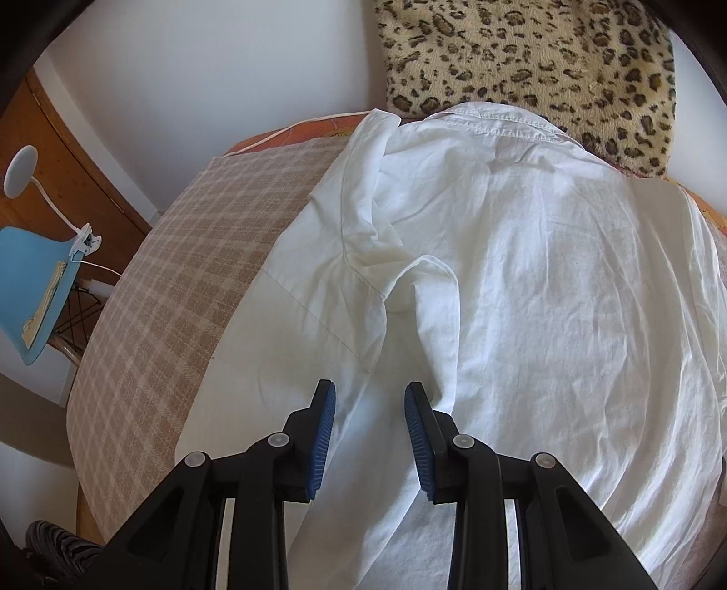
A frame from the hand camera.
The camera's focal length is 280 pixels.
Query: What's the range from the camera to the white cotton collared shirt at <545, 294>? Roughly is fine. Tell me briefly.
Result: Close to 13 centimetres.
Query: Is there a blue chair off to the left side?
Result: Yes, a light blue chair is visible on the left.
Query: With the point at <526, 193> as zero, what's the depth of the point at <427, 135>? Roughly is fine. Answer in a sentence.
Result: The gap is 5 centimetres.
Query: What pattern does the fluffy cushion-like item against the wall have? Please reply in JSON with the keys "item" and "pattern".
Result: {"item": "fluffy cushion-like item", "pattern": "leopard print"}
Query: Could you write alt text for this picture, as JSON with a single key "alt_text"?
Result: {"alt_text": "A black two-fingered gripper hovers over a rumpled white garment spread on a checked brown cover, with a leopard-print item against the wall behind."}
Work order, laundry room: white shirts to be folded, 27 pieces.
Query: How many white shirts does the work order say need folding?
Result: 27 pieces
